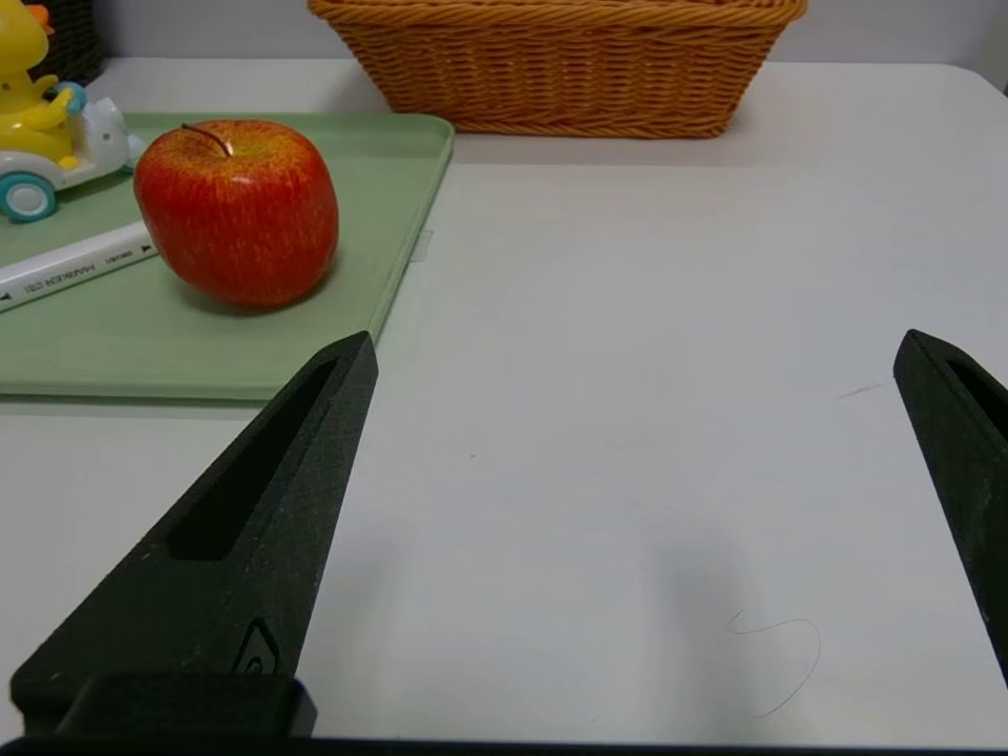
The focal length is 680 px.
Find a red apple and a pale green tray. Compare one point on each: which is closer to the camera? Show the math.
Red apple: at (235, 195), depth ≈ 26.2 cm
Pale green tray: at (119, 339), depth ≈ 29.3 cm
Depths: 26.2 < 29.3
Closer: red apple
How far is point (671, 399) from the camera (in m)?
0.268
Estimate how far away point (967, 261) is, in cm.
34.0
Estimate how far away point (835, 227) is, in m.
0.366
